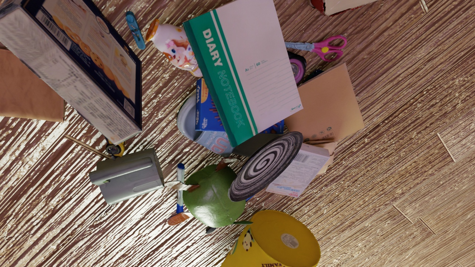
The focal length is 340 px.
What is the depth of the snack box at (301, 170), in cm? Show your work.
Edge pixels: (319, 147), (281, 194)
True size across the line of sight ~ 13.4 cm
Apparent size = sqrt((319 - 281)**2 + (194 - 147)**2) = 60 px
Distance = focal length * true size / apparent size = 340 * 13.4 / 60 = 75.9 cm
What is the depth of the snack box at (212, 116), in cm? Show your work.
Edge pixels: (195, 118), (284, 121)
True size across the line of sight ~ 15.1 cm
Apparent size = sqrt((284 - 195)**2 + (121 - 118)**2) = 89 px
Distance = focal length * true size / apparent size = 340 * 15.1 / 89 = 57.7 cm
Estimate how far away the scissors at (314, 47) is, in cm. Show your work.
Edge pixels: (286, 47), (346, 39)
True size across the line of sight ~ 10.7 cm
Apparent size = sqrt((346 - 286)**2 + (47 - 39)**2) = 61 px
Distance = focal length * true size / apparent size = 340 * 10.7 / 61 = 59.6 cm
